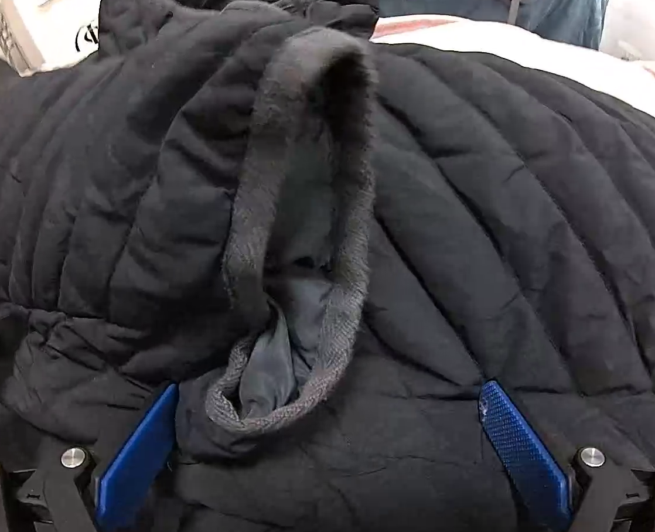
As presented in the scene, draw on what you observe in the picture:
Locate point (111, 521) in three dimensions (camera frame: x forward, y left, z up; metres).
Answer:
(0.052, 0.047, -0.055)

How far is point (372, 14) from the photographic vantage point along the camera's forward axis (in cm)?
18.7

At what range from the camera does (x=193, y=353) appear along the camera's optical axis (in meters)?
0.097

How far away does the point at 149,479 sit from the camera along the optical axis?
7.4cm

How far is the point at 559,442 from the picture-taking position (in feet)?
0.220

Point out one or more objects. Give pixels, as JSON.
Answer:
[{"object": "grey ribbed cuff", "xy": [308, 225]}, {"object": "pink sheet", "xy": [654, 85]}]

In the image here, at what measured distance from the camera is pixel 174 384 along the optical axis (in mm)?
99

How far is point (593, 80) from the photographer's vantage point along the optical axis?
0.736 feet

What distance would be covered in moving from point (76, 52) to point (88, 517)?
3.993 feet

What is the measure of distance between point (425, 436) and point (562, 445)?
39 mm

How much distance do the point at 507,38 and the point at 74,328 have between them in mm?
388

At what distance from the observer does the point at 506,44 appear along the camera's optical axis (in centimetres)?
25.6

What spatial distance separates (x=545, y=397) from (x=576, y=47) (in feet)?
1.201

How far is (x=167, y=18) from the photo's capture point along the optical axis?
0.557 feet

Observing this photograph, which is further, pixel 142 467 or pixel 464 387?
pixel 464 387

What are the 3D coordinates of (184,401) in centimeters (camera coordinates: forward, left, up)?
(9.6, 4.3, -4.0)

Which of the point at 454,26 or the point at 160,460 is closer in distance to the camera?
the point at 160,460
